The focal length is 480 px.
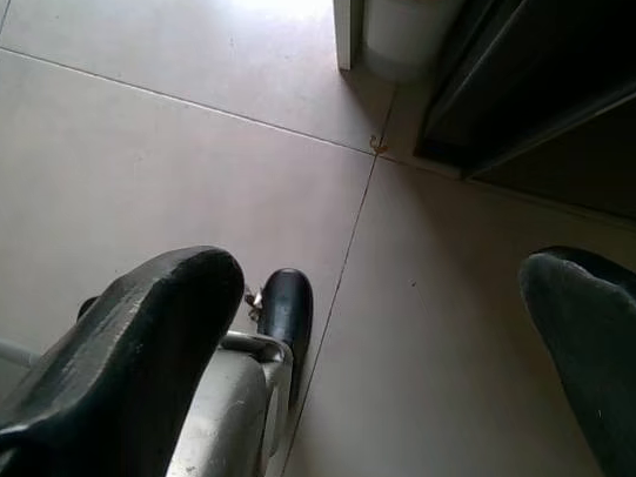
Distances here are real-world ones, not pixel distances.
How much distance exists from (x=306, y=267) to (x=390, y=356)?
0.17 meters

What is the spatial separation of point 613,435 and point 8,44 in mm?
870

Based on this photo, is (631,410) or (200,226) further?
(200,226)

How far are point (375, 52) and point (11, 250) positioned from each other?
0.58 metres

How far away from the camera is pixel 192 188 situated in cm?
68.9

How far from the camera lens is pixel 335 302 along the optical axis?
0.68 metres

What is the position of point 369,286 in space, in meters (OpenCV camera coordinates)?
(0.073, 0.067, 0.672)

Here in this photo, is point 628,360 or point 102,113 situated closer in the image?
point 628,360

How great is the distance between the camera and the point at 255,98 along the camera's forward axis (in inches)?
26.76

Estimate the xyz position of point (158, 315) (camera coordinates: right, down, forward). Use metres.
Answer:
(-0.023, 0.011, 0.071)

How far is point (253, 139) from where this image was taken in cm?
68.1

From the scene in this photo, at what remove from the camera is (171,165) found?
0.69 metres

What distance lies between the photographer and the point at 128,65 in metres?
0.69

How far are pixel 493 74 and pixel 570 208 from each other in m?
0.38

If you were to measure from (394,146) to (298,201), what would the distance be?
0.16 m

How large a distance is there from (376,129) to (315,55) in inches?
5.43

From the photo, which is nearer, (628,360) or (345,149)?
(628,360)

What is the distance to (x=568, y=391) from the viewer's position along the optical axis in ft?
0.29

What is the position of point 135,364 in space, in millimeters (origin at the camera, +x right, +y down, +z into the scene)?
(-24, 16, 64)

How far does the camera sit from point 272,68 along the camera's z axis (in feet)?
2.22

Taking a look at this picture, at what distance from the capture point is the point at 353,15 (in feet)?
1.70
